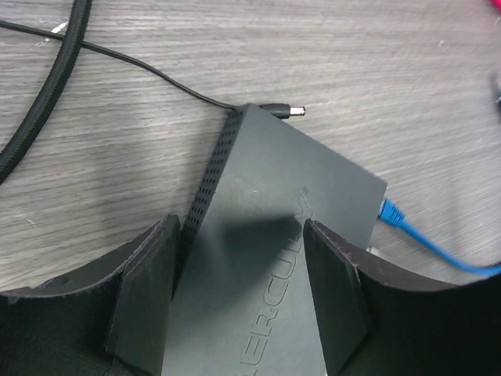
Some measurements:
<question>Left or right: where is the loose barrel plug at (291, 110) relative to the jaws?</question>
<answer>Right</answer>
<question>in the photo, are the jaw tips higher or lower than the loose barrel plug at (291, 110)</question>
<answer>Lower</answer>
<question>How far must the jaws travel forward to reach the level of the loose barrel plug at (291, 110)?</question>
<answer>5.6 cm</answer>
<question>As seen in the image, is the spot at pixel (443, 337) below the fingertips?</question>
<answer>Yes</answer>
